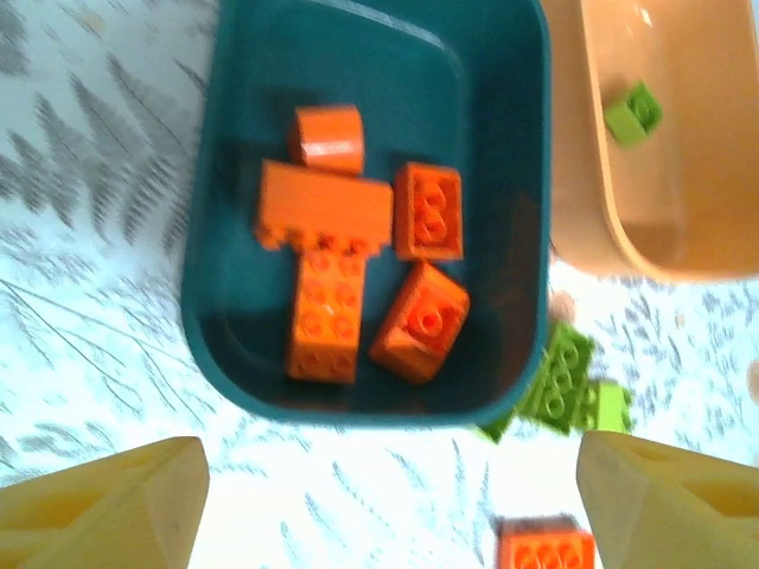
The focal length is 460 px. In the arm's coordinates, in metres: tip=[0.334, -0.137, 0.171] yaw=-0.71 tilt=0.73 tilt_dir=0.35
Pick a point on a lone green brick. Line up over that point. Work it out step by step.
Lone green brick: at (635, 113)
Going straight down, the gripper lands at: (297, 413)
Offset right in the image ≈ 0.244 m
Offset up in the image ≈ 0.191 m
Image right, in the arm's axes = (cos(yaw), sin(yaw)) = (cos(-0.71), sin(-0.71)) = (0.758, -0.652)
Image up, in the arm's axes = (-sin(yaw), cos(yaw)) = (0.652, 0.758)
Move = offset right · image right + offset up · image up = 0.244 · (0.758, -0.652) + 0.191 · (0.652, 0.758) = (0.309, -0.014) m
Target = tip + move = (0.334, -0.137) + (0.309, -0.014) = (0.643, -0.151) m
Distance to move = √(0.309² + (-0.014)²) = 0.309 m
Already lined up (within 0.02 m)? 0.309 ≥ 0.02, so no
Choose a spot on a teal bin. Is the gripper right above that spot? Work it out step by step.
Teal bin: at (231, 178)
Going straight down, the gripper lands at: (297, 413)
Offset right in the image ≈ -0.023 m
Offset up in the image ≈ 0.113 m
Image right, in the arm's axes = (cos(yaw), sin(yaw)) = (cos(-0.71), sin(-0.71)) = (0.758, -0.652)
Image up, in the arm's axes = (-sin(yaw), cos(yaw)) = (0.652, 0.758)
Move = offset right · image right + offset up · image up = -0.023 · (0.758, -0.652) + 0.113 · (0.652, 0.758) = (0.056, 0.101) m
Target = tip + move = (0.334, -0.137) + (0.056, 0.101) = (0.390, -0.036) m
Distance to move = √(0.056² + 0.101²) = 0.115 m
Lined up (within 0.02 m)? 0.115 ≥ 0.02, so no
